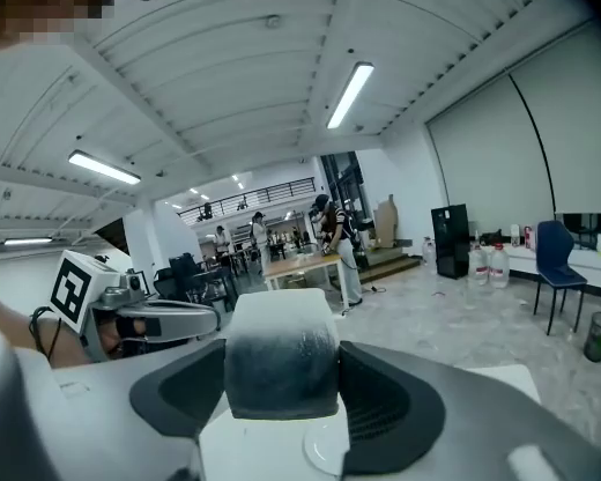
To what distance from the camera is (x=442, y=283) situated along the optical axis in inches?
86.55

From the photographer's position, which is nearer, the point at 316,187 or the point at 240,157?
the point at 240,157

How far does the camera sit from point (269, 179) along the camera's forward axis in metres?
5.279

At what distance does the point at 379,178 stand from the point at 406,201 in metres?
1.098

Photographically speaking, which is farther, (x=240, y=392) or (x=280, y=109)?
(x=280, y=109)

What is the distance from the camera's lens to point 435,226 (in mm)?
2444

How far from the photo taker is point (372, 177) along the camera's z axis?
4698 mm

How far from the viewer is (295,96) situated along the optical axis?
2053 mm

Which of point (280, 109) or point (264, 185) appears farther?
point (264, 185)

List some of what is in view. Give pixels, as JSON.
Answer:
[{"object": "pale disc", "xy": [325, 445]}]

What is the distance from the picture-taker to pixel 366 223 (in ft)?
17.707

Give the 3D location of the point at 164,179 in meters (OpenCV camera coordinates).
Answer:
(-2.831, -1.359, 3.012)

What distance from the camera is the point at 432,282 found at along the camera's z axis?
233.5 cm

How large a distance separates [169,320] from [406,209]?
449.5 cm

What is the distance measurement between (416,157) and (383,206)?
5.254 feet

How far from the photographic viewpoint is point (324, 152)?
364.6 cm

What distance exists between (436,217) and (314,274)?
2580 mm

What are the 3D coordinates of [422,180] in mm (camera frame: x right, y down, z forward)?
(2428, -1213, 3094)
